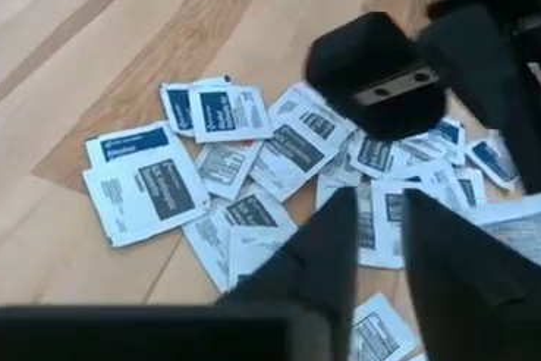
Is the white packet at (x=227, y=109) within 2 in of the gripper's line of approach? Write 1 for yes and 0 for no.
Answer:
0
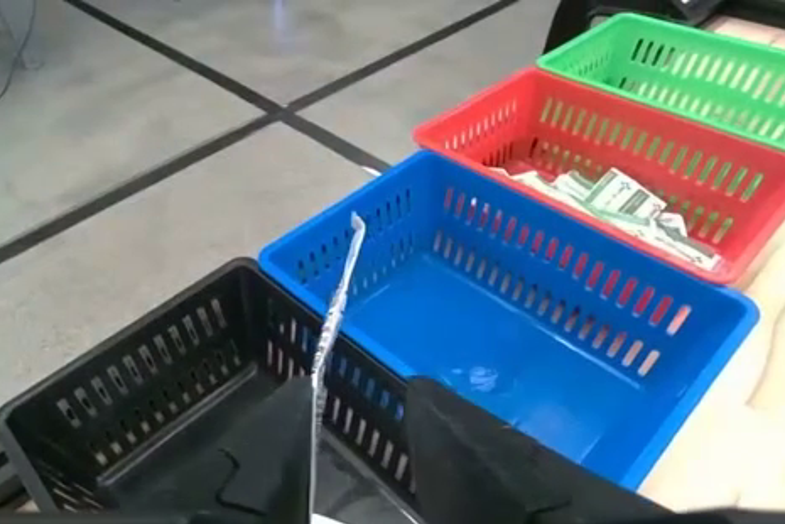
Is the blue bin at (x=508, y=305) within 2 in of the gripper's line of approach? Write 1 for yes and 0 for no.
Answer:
0
